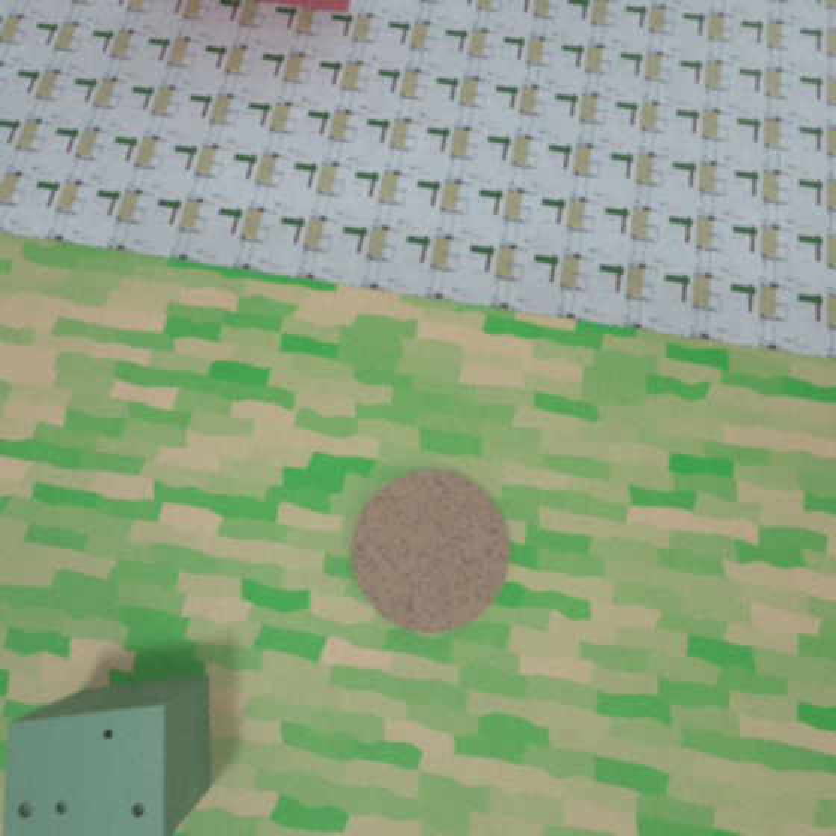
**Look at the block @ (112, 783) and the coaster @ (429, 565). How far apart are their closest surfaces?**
9.5 cm

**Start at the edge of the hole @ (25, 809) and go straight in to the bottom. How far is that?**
0.3 cm

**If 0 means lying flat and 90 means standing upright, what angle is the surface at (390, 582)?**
0°

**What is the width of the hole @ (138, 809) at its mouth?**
0.6 cm

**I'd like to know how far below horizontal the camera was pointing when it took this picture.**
77°

